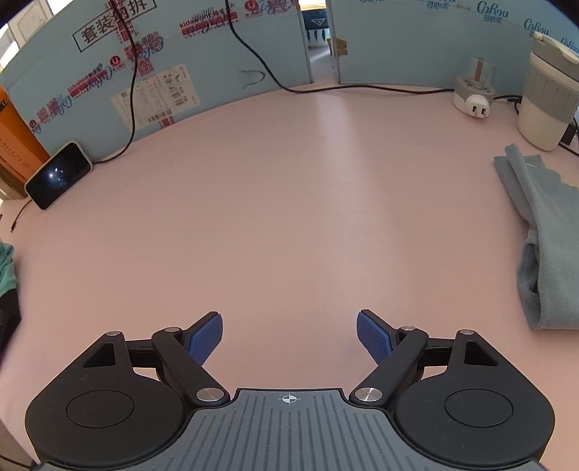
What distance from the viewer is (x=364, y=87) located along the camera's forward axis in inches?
12.13

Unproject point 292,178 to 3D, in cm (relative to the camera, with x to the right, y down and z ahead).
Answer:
(0.2, -6.8, 24.8)

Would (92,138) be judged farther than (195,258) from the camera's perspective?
Yes

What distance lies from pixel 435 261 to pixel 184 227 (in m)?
0.219

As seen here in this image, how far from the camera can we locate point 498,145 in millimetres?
231

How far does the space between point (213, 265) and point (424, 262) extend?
0.539ft

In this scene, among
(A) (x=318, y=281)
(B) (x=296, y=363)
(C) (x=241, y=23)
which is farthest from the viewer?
(C) (x=241, y=23)

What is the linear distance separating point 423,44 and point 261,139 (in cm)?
26.4

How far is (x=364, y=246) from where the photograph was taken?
198 mm

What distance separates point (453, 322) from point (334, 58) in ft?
1.150

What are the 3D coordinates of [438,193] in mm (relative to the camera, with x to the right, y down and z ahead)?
(131, -50, 211)

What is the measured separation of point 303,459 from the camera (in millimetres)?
38

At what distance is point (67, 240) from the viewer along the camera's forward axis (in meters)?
0.283

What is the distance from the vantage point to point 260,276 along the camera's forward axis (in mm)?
200

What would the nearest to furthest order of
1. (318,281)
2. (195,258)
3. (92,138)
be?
(318,281)
(195,258)
(92,138)

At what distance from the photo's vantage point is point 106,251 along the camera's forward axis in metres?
0.250

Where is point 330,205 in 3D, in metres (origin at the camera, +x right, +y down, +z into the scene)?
(0.033, -0.037, 0.224)

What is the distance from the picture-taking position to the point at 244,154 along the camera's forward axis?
0.924ft

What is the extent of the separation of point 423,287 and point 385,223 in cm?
6.1

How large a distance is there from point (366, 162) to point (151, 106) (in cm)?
32.1

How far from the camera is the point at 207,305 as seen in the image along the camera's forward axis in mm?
195

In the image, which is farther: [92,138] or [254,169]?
[92,138]

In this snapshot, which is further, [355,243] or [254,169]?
[254,169]
